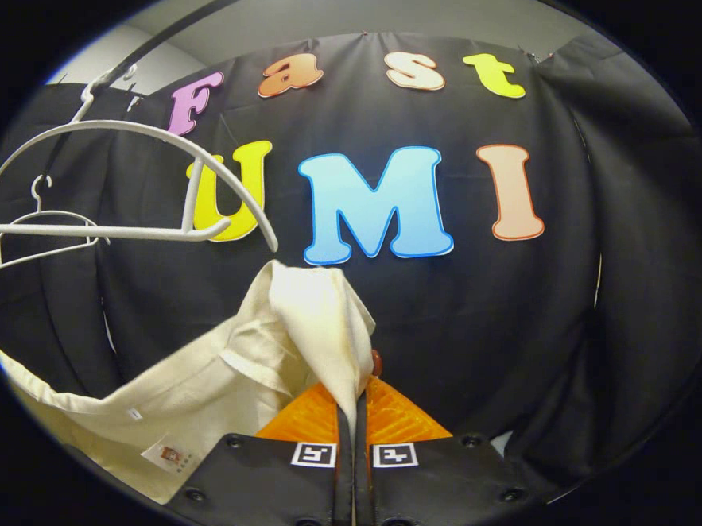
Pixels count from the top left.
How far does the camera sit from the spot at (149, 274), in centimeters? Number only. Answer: 67.4
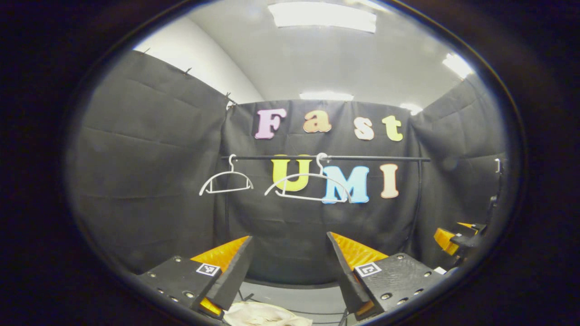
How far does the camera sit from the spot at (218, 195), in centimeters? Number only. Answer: 108.1
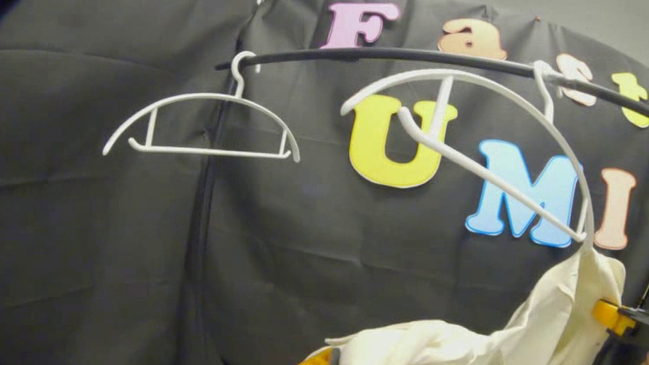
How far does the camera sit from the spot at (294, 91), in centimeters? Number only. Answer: 90.1
